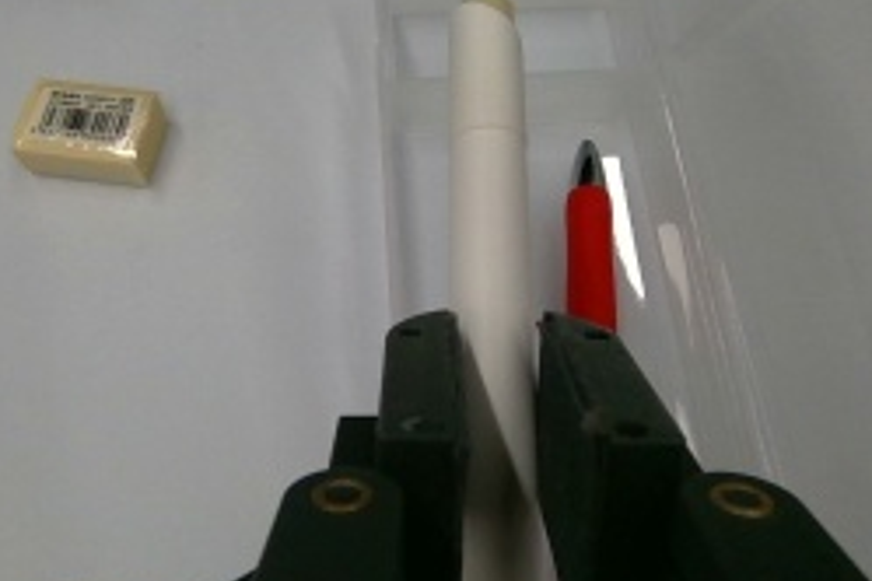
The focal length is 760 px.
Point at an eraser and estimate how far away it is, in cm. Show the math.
Pixel: (92, 127)
Opposite edges: (19, 123), (162, 140)
Span in the image = √((162 - 19)² + (140 - 123)²) = 144 px
Real span ≈ 3.5 cm
Distance from the camera = focal length · real span / span in the image = 760 · 3.5 / 144 = 18.5 cm
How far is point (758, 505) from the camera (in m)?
0.07
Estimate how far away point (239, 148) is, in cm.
20.0
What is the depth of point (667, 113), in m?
0.20
